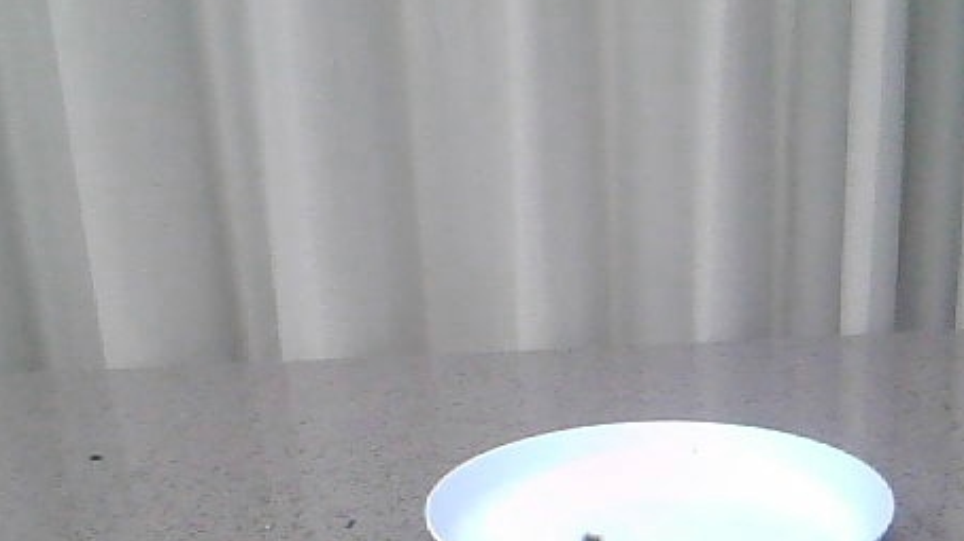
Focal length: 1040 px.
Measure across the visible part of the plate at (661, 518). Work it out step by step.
Real span ≈ 17.6 cm
Edge pixels: (425, 512), (885, 540)
Apparent span = sqrt((885 - 425)^2 + (540 - 512)^2) = 461 px
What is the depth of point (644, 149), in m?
0.73
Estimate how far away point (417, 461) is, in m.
0.54
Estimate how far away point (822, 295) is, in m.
0.77
